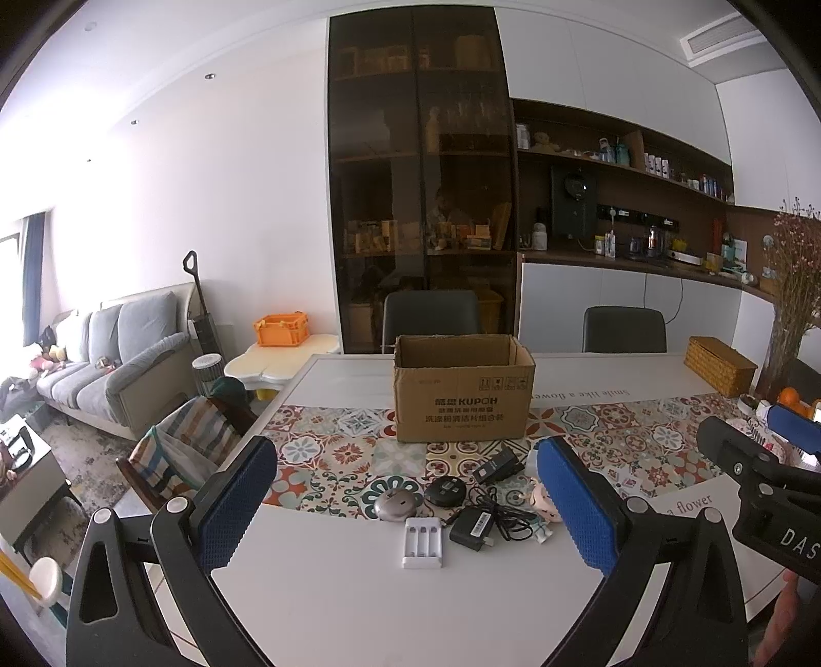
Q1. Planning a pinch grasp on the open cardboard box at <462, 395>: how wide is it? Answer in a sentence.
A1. From the image, the width of the open cardboard box at <462, 395> is estimated at 22.9 centimetres.

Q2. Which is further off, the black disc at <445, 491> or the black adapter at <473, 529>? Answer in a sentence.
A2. Of the black disc at <445, 491> and the black adapter at <473, 529>, the one farther from the camera is the black disc.

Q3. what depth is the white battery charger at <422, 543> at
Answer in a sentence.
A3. The white battery charger at <422, 543> is at a depth of 34.4 centimetres.

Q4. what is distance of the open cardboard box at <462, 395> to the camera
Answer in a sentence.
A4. The z-distance from the camera to the open cardboard box at <462, 395> is 49.8 centimetres.

